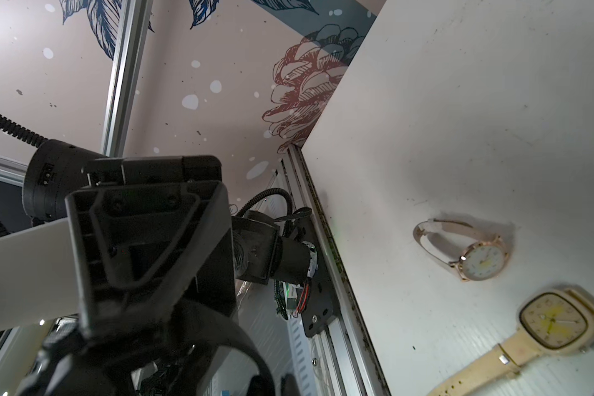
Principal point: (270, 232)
Express the cream watch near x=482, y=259's location in a fingertip-centered frame whose axes match the camera (x right, y down, z forward). Units: metres.
(0.156, -0.030, 0.115)
Estimate the offset from the camera to the dial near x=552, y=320 in metres, expressed along x right, y down, z forward.
(0.174, 0.053, 0.174)
